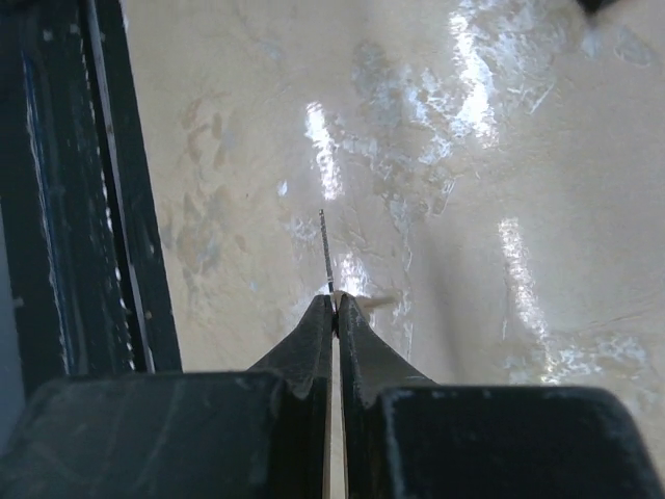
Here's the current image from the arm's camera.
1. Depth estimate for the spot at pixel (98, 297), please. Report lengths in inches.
12.7 in
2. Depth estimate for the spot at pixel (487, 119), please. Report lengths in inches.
9.6 in
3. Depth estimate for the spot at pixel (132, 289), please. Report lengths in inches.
12.7 in
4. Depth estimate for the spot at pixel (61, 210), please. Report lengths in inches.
13.3 in
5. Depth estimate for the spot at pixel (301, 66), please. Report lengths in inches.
11.1 in
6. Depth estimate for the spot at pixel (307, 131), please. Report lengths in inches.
11.0 in
